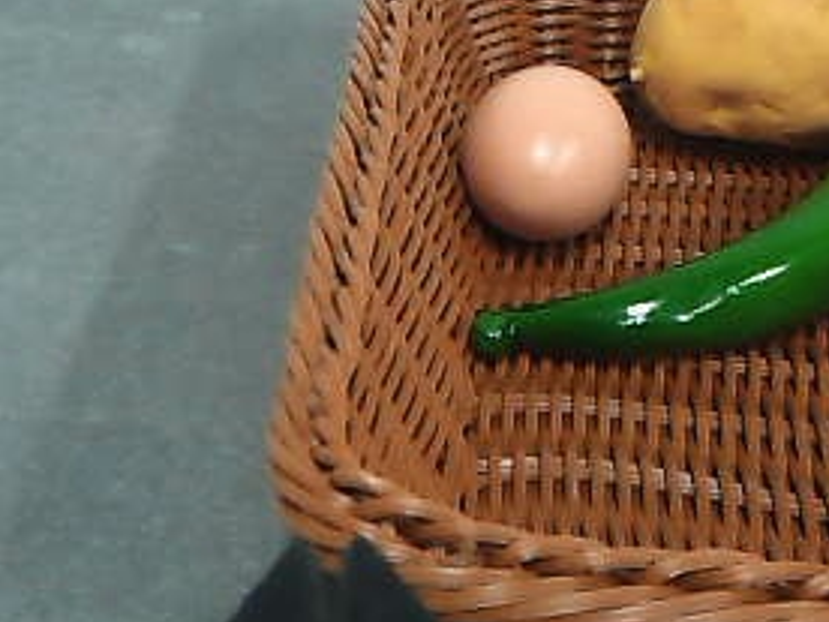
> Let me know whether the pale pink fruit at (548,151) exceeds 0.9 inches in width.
yes
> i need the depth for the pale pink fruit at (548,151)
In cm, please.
about 33.6 centimeters
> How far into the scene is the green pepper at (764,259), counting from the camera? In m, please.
about 0.312 meters
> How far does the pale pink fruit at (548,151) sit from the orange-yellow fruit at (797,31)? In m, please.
about 0.084 meters
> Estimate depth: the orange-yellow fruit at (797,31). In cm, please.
about 36.4 centimeters
